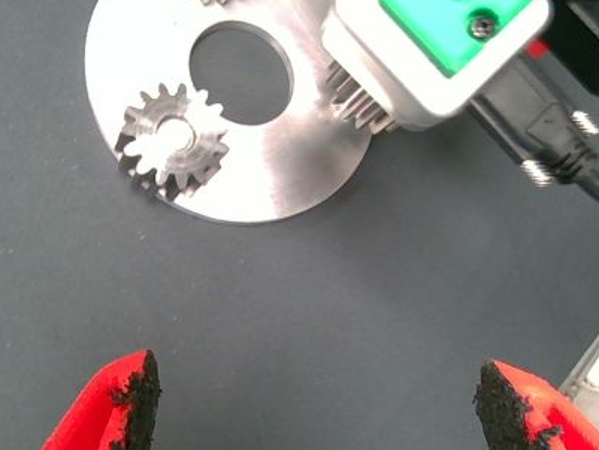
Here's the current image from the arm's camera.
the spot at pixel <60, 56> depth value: 0.240 m
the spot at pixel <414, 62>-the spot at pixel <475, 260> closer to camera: the spot at pixel <414, 62>
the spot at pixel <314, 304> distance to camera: 0.265 m
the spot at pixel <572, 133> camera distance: 0.162 m
